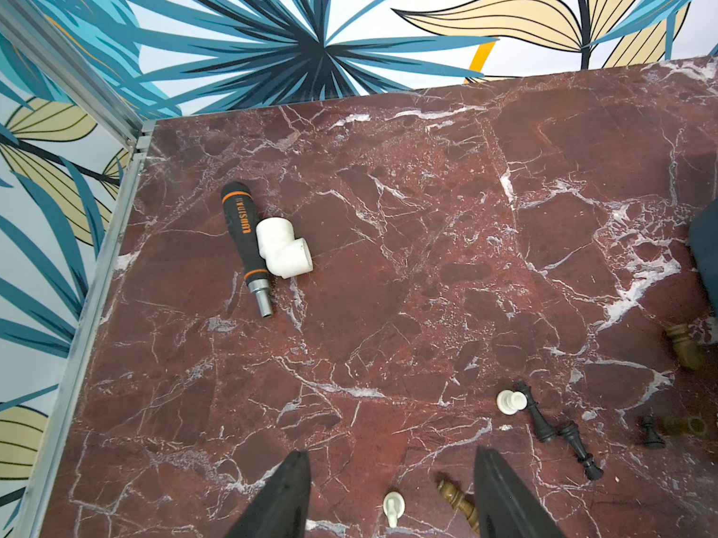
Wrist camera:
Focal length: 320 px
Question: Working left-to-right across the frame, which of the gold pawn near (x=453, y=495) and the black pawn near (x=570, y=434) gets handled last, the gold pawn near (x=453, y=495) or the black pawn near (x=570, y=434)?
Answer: The black pawn

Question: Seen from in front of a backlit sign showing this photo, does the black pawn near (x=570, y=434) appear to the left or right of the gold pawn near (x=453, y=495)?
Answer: Right

